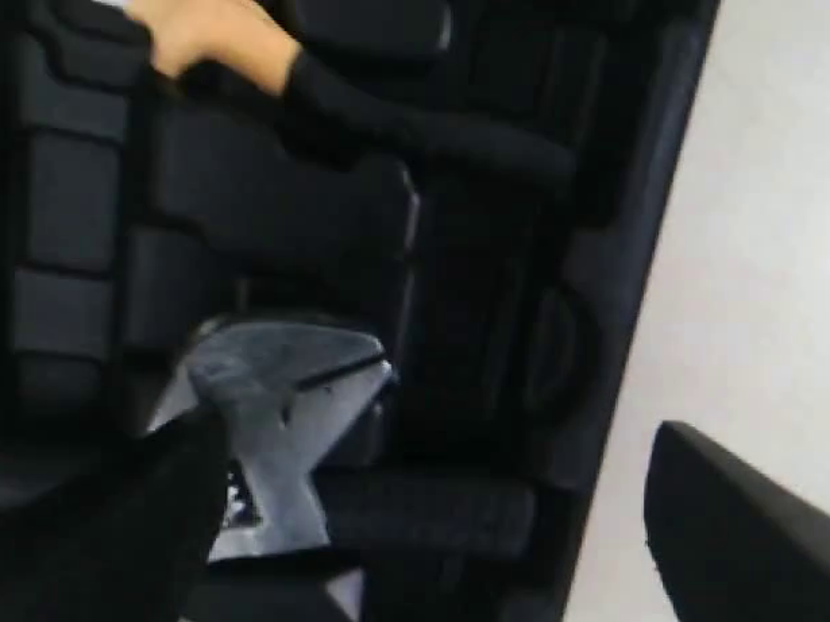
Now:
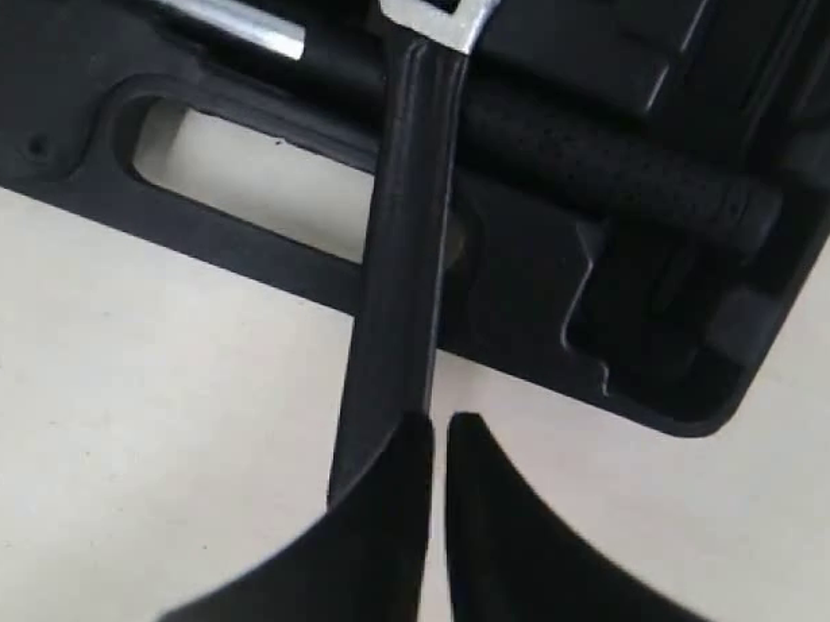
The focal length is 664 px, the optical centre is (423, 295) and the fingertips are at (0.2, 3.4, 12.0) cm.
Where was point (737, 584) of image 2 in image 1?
out of view
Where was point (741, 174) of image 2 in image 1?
[489, 481]
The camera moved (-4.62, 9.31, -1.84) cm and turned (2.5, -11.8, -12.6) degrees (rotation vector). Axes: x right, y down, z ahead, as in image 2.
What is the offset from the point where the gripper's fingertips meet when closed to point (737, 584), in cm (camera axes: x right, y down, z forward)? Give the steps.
Same point in image 1: out of view, so can't triangulate
Estimated depth ≈ 23.1 cm
Right of the camera = (x - centre x) × depth / focal length = (737 - 423) × 23.1 / 664 = 10.9 cm
Down from the camera = (y - centre y) × depth / focal length = (584 - 295) × 23.1 / 664 = 10.1 cm
Offset = (right, down, depth) - fingertips = (10.9, 10.1, 23.1) - (0.2, 3.4, 12.0) = (10.7, 6.7, 11.1) cm
Would closing now pinch that exact spot? no
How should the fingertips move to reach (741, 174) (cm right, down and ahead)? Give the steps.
Same point in image 1: (489, 481)
Lens distortion: small
Without the rotation = (489, 481) rotated by (-2.5, 11.8, 12.6) degrees = (584, 546)
Disparity in y = 546 - 174 = 372 px
Pixels from centre = 546 - 295 = 251 px
Depth = (focal length × move down - pixels from centre × move ahead) / disparity = (664 × 9.31 - 251 × (-1.84)) / 372 = (6181.84 - (-461.84)) / 372 = 6643.68 / 372 = 17.9 cm
Right of the camera = (x - centre x) × depth / focal length = (741 - 423) × 17.9 / 664 = 8.6 cm
Down from the camera = (y - centre y) × depth / focal length = (174 - 295) × 17.9 / 664 = -3.3 cm
Offset = (right, down, depth) - fingertips = (8.6, -3.3, 17.9) - (0.2, 3.4, 12.0) = (8.4, -6.7, 5.9) cm
Would closing now pinch that exact spot? no
